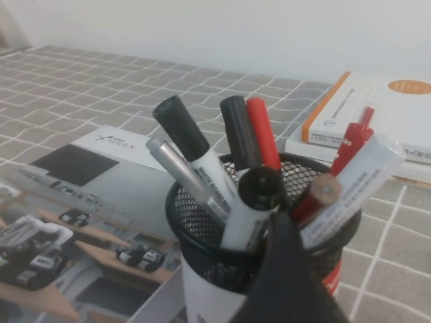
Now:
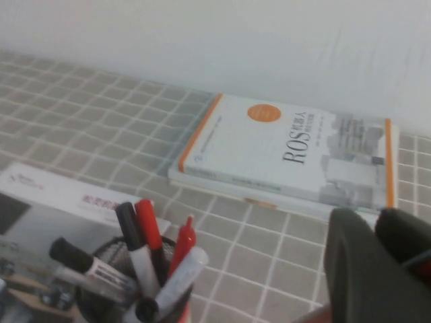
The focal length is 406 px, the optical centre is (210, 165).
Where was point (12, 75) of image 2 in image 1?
[113, 70]
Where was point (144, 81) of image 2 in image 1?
[250, 74]
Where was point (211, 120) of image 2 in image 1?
[340, 92]
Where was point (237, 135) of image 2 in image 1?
[377, 105]
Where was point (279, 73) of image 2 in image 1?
[424, 49]
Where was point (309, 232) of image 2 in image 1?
out of view
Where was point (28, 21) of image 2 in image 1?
[135, 18]
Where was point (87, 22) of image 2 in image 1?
[195, 11]
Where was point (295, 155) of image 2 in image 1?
out of view
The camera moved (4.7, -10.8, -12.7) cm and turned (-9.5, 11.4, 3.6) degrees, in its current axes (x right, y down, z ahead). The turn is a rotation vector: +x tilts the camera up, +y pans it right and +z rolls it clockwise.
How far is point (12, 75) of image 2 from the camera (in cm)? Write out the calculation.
In image 1: (113, 70)
Lens distortion: small
Corrected for the turn = (113, 70) rotated by (9.5, -11.4, -3.6) degrees = (4, -5)
Parallax in y = -5 - 75 = -80 px
Pixels from centre = -5 - 165 = -170 px
Depth = (focal length · move down - pixels from centre · move ahead) / parallax = (406 · (-10.8) - (-170) · (-12.7)) / (-80) = (-4384.8 - 2159) / (-80) = -6543.8 / (-80) = 81.8 cm
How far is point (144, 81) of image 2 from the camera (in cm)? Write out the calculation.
In image 1: (250, 74)
Lens distortion: small
Corrected for the turn = (250, 74) rotated by (9.5, -11.4, -3.6) degrees = (160, 0)
Parallax in y = 0 - 81 = -81 px
Pixels from centre = 0 - 165 = -165 px
Depth = (focal length · move down - pixels from centre · move ahead) / parallax = (406 · (-10.8) - (-165) · (-12.7)) / (-81) = (-4384.8 - 2095.5) / (-81) = -6480.3 / (-81) = 80.0 cm
